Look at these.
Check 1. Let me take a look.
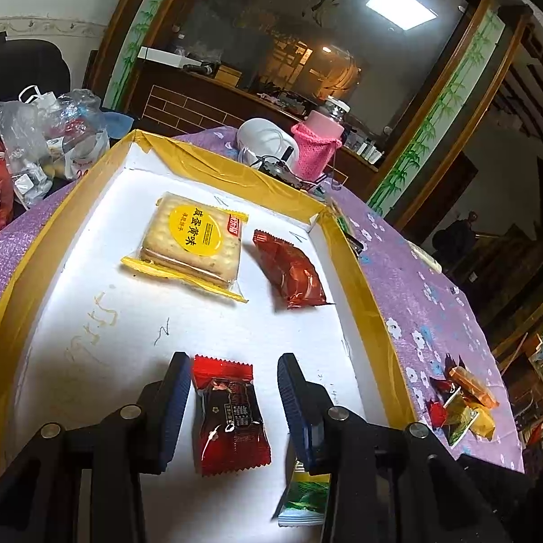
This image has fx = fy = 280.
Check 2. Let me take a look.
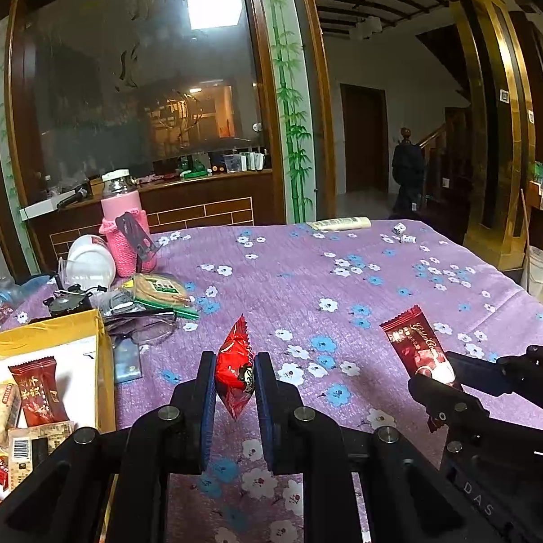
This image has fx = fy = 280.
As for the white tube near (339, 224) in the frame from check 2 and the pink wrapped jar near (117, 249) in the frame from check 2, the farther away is the white tube.
